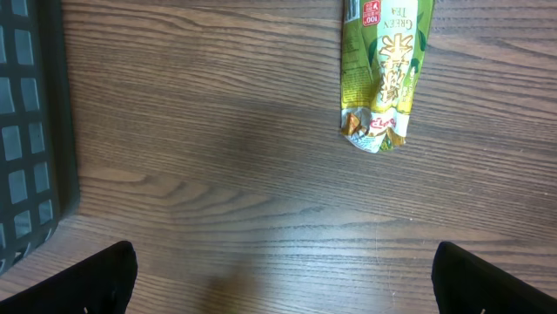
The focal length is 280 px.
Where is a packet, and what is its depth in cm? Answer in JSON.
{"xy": [385, 73], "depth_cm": 19.4}
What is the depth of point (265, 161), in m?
0.275
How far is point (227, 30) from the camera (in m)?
0.250
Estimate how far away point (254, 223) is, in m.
0.293
